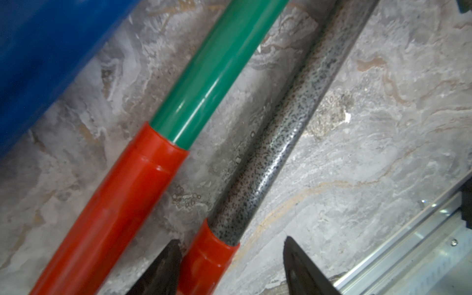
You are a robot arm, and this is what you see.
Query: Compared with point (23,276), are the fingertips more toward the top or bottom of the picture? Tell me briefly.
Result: The fingertips are closer to the top edge than point (23,276).
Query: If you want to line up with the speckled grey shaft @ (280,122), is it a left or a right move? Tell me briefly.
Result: Right, judging by the image.
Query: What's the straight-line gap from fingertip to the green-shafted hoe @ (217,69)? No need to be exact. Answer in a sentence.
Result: I'd put it at 9 centimeters.
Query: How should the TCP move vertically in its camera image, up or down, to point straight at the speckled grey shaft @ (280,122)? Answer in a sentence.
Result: Go up to aim at the speckled grey shaft @ (280,122).
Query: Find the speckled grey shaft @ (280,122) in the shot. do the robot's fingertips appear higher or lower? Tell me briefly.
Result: In the shot, the robot's fingertips appear lower than the speckled grey shaft @ (280,122).
